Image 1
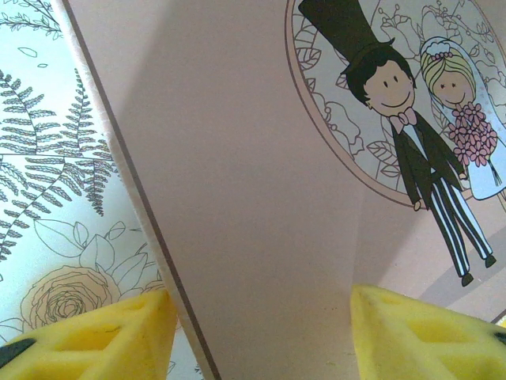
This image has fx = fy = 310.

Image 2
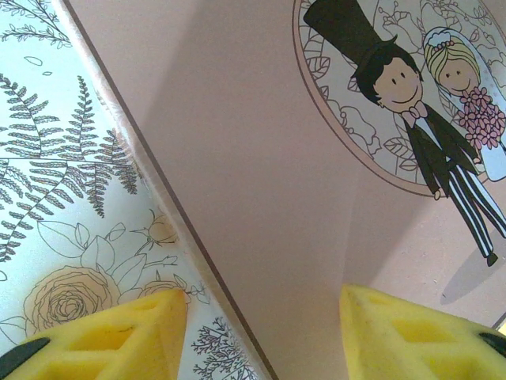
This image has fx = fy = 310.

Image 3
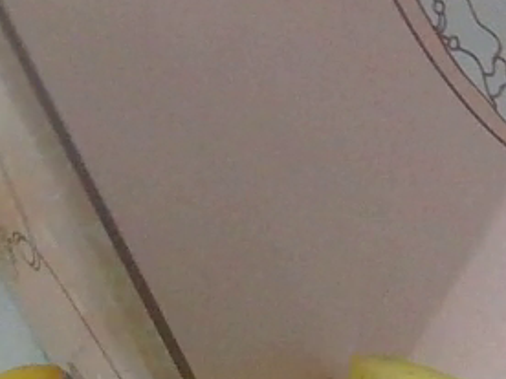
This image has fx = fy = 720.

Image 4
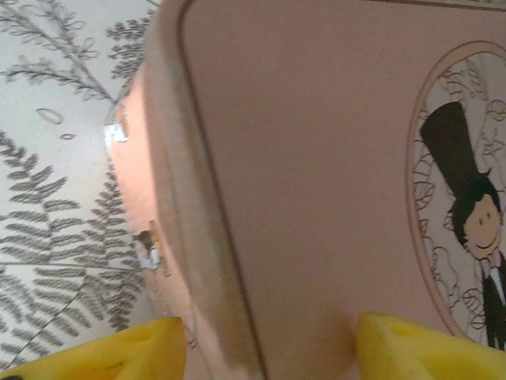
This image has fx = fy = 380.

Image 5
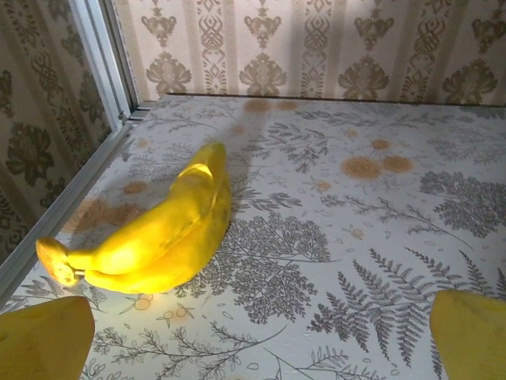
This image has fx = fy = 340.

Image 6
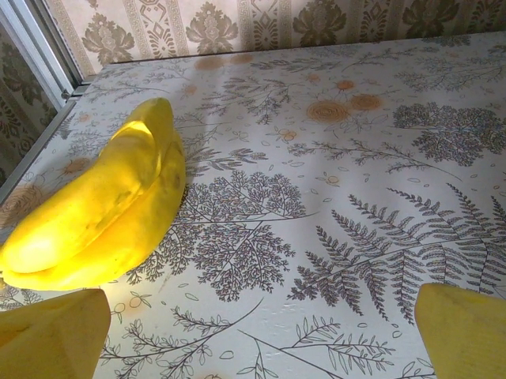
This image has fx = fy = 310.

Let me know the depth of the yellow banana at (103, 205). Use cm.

16.1

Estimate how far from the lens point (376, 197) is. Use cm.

22.0

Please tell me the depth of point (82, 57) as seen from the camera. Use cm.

42.7

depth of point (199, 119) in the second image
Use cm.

9.1

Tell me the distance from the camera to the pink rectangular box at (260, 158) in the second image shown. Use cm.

9.4

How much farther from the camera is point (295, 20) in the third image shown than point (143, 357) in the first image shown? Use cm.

3.0

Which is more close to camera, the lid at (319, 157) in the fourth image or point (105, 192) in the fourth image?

lid at (319, 157) in the fourth image

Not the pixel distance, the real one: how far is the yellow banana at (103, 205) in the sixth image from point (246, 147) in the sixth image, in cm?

13.9

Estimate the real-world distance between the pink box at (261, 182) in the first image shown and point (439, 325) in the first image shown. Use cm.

5.7

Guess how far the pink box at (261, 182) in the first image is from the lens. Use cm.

9.1

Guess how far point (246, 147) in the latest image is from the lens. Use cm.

27.1

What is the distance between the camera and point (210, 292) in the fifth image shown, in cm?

25.4

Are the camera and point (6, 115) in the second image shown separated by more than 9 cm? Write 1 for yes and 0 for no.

1

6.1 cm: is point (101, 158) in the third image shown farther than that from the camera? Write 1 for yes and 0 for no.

1

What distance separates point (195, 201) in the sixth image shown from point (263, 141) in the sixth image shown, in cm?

8.5

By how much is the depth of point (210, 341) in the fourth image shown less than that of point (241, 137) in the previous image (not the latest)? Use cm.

31.8

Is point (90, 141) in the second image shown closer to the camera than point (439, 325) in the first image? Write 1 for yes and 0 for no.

0

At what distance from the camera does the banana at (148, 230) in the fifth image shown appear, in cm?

21.9

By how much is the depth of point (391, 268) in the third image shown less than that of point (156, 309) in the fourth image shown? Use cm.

4.2

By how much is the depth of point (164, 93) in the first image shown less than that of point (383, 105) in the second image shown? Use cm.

2.5

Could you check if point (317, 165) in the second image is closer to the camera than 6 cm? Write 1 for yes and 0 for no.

0

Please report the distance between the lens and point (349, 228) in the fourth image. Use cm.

9.6

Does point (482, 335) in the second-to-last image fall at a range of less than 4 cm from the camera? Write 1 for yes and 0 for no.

0

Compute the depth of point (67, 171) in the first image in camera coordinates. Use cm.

15.1

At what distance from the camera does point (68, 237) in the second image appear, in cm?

15.1

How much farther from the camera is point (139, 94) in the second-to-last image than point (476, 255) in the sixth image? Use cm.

35.0

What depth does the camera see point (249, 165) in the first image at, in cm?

9.1

